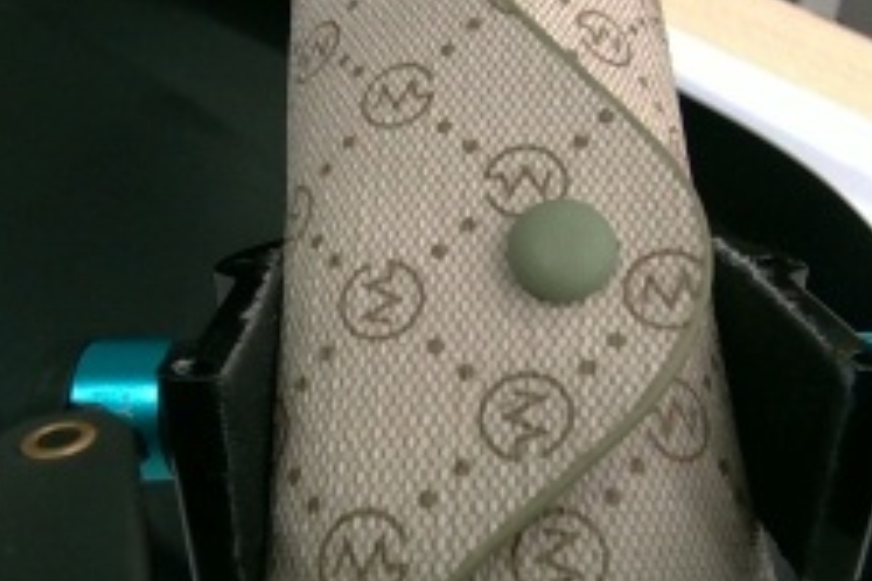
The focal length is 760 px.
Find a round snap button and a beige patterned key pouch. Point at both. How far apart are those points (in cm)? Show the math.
Round snap button: pixel (562, 239), depth ~ 8.0 cm
Beige patterned key pouch: pixel (520, 572), depth ~ 7.6 cm
Difference across the image ~ 3.4 cm
Depth difference = 8.0 - 7.6 = 0.4 cm
Straight-line distance = sqrt(difference across the image**2 + depth difference**2) = sqrt(3.4**2 + 0.4**2) = 3.4 cm
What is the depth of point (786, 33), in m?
0.260
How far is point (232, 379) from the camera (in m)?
0.076
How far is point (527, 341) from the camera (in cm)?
8.0
